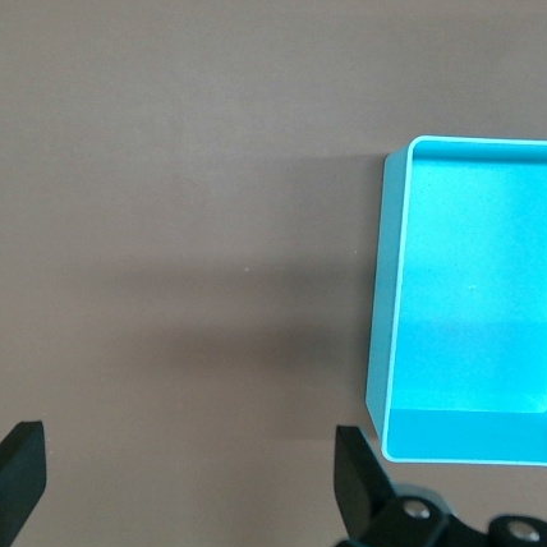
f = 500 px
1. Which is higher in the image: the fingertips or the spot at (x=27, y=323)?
The spot at (x=27, y=323) is higher in the image.
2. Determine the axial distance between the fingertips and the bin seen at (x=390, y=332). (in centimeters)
Looks like 31.7 centimeters.
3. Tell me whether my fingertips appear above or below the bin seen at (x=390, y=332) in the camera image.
In the camera image, the fingertips are below the bin seen at (x=390, y=332).
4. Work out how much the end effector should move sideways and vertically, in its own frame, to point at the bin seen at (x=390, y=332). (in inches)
You'd move 6.9 inches to the right and 2.0 inches down.
